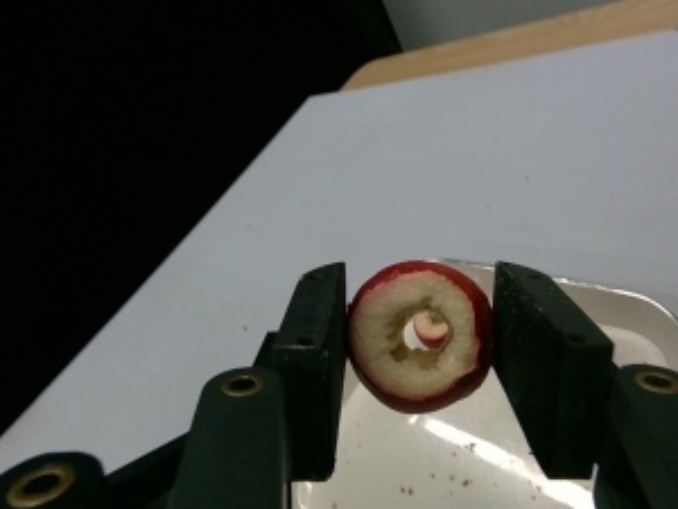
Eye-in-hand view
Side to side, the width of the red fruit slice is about 23 millimeters.
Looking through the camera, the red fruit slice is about 82 millimeters away.
